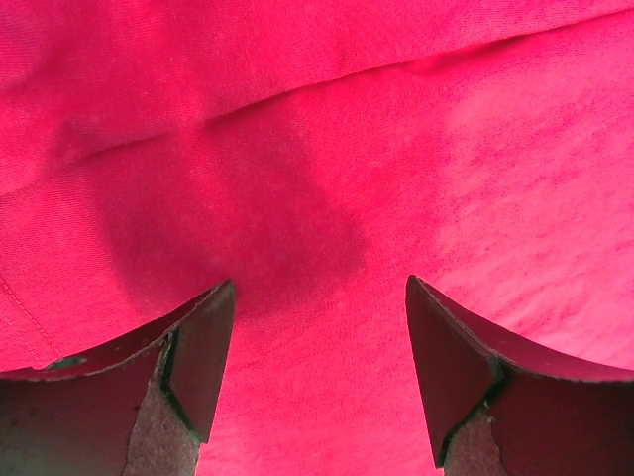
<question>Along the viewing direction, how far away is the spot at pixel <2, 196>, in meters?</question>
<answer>It's about 0.120 m away.</answer>
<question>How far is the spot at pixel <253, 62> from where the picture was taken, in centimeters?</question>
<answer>Estimated at 12.1 cm.</answer>
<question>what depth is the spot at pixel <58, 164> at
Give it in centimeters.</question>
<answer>About 12.0 cm.</answer>
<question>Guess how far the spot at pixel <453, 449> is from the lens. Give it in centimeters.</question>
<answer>Somewhere near 9.6 cm.</answer>
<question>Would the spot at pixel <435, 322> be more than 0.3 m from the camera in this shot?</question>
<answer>no</answer>
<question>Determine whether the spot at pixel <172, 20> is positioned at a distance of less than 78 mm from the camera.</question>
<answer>no</answer>
